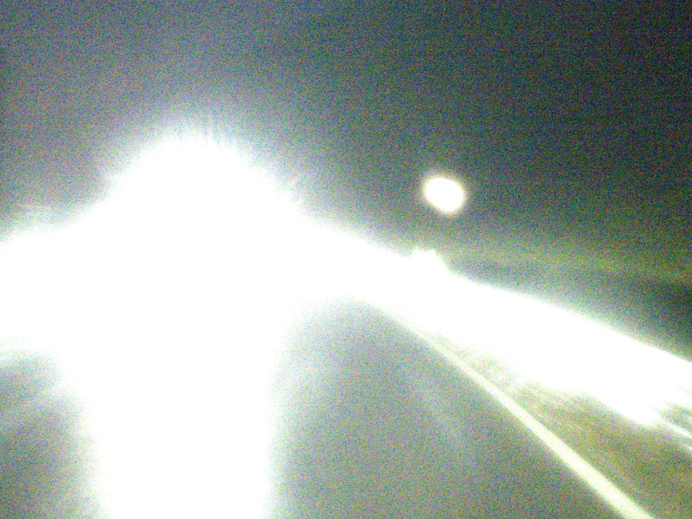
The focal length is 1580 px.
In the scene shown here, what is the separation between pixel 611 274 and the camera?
2894 cm

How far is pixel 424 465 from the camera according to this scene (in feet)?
34.9

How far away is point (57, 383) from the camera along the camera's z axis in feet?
54.2

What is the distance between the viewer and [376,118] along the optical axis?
3984 cm

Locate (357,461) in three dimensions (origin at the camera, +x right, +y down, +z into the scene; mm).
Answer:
(77, 1371, 10783)

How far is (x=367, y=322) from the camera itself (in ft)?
131

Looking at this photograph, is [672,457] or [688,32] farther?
[688,32]

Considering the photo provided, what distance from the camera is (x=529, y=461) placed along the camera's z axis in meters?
11.0

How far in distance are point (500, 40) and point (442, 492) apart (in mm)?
30979

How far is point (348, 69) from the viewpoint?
131 feet

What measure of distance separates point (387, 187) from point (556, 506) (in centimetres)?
3116

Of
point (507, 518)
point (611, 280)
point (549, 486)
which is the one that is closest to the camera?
point (507, 518)

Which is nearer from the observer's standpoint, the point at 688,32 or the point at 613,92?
the point at 688,32

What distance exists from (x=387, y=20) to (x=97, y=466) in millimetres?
30278

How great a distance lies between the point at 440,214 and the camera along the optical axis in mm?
39965

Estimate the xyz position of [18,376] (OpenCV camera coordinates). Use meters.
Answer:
(-3.50, 1.24, 16.92)

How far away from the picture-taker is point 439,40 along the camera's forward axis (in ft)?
130

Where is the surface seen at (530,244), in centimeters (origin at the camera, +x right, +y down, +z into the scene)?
(464, -36, 3972)

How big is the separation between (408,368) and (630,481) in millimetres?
30203

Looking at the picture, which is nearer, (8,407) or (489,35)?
(8,407)

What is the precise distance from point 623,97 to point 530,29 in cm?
3596

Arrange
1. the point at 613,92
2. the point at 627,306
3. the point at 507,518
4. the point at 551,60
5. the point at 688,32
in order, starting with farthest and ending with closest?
the point at 613,92 → the point at 688,32 → the point at 551,60 → the point at 627,306 → the point at 507,518

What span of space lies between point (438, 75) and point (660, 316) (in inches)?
748
